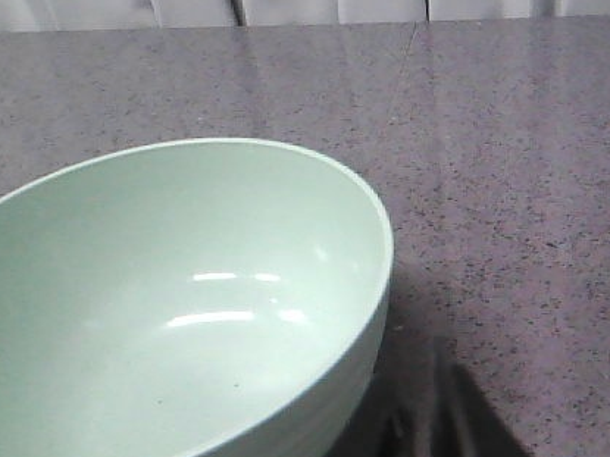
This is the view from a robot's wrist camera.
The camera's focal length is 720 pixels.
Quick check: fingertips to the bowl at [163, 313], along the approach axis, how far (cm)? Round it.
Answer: 23 centimeters.
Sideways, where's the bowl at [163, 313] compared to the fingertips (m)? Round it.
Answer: Left: 0.13 meters.
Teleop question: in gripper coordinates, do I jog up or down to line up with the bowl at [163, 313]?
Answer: Down.
